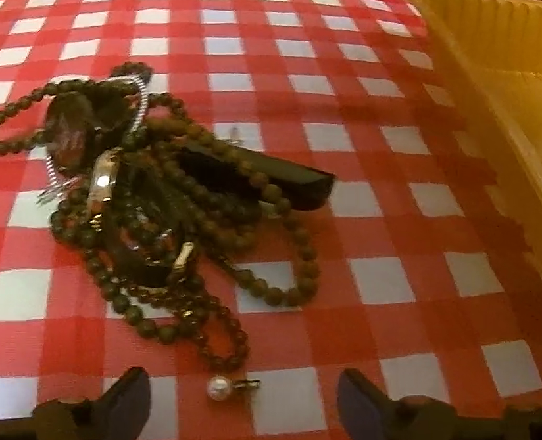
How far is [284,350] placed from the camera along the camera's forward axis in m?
0.19

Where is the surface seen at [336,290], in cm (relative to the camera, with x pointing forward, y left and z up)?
(21.8, -2.9, -3.1)

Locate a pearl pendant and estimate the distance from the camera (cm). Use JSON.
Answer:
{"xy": [220, 386], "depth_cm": 17.2}

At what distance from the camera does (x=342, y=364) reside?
0.19 metres

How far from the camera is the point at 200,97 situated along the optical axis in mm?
306

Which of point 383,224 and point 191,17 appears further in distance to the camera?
point 191,17

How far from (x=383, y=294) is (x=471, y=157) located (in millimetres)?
142

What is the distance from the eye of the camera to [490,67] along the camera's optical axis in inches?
14.53

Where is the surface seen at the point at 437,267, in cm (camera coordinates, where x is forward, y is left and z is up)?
(23.6, -8.3, -2.3)

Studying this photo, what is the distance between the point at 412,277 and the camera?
22.9cm

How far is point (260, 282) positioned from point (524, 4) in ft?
1.04

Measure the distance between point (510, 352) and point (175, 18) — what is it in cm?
34.7

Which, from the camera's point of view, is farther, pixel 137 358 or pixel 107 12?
pixel 107 12

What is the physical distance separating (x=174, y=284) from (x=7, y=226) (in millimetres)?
97

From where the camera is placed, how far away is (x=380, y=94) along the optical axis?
337 mm

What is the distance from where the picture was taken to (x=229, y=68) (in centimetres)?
33.4

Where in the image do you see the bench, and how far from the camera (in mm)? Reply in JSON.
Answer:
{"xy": [389, 39], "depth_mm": 405}

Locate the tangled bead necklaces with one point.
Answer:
(152,184)

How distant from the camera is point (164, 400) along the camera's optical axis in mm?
170

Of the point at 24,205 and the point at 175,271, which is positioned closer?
the point at 175,271
